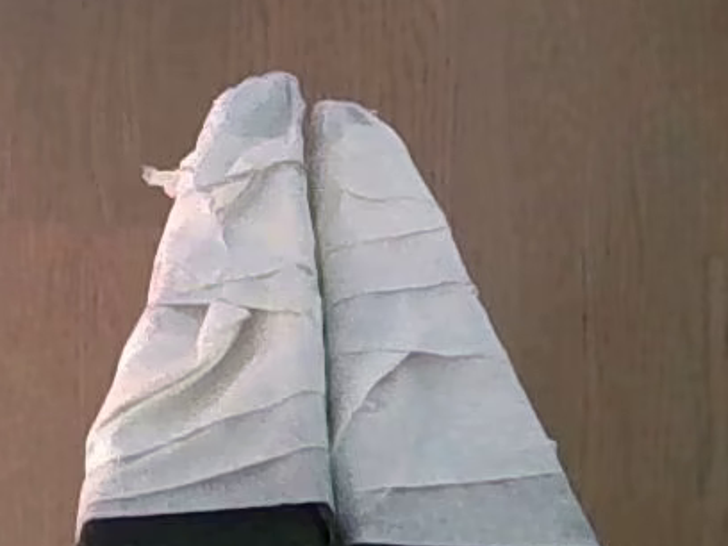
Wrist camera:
- Can you tell how far the surface at (x=545, y=339) is from the camera in millimetres? A rough figure will do.
- About 623 mm
- Depth of the surface at (x=36, y=270) from the viewer in millimetres? A rough figure will do.
- About 598 mm
- What is the direct line distance between the surface at (x=45, y=168) and the surface at (x=698, y=113) in millimetres? A rough figure will do.
- About 347 mm
- what's the real distance the surface at (x=521, y=82) to the surface at (x=36, y=270)
Give it in millimetres. A rough figure will do.
- About 276 mm
